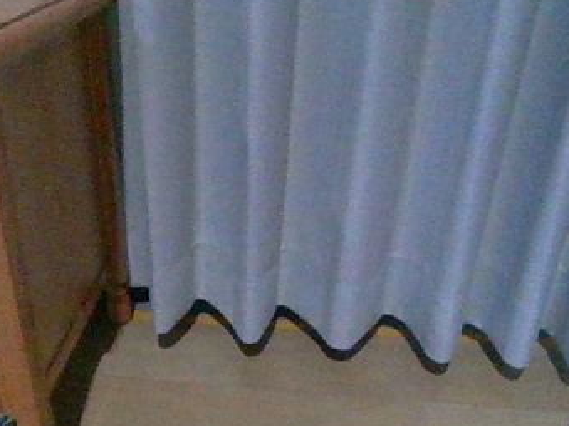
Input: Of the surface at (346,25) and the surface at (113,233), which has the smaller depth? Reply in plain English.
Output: In the depth comparison of the surface at (346,25) and the surface at (113,233), the closer one is the surface at (346,25).
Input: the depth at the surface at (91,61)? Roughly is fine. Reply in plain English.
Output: Measured from the camera, the surface at (91,61) is 32in away.
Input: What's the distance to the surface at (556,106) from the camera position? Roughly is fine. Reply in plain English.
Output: From where the picture was taken, the surface at (556,106) is about 32in away.
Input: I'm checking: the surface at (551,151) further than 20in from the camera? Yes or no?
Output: yes
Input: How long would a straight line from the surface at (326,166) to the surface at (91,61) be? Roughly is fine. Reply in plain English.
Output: The direct distance between the surface at (326,166) and the surface at (91,61) works out to 13in.
